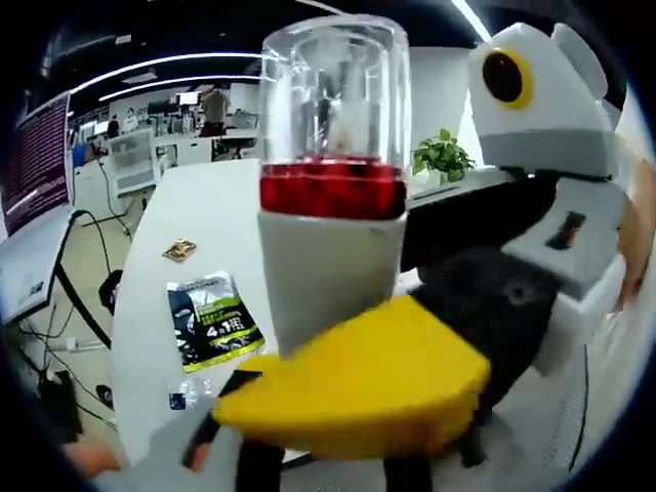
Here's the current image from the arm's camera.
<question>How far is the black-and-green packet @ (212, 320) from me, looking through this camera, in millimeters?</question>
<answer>255 millimeters.</answer>
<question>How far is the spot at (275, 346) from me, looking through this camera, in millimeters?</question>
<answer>250 millimeters.</answer>
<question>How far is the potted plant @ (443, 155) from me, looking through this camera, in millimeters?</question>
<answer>971 millimeters.</answer>
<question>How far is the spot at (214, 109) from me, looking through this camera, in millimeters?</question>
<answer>2736 millimeters.</answer>
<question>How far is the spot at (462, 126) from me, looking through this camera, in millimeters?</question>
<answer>1974 millimeters.</answer>
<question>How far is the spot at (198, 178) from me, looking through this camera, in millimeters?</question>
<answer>709 millimeters.</answer>
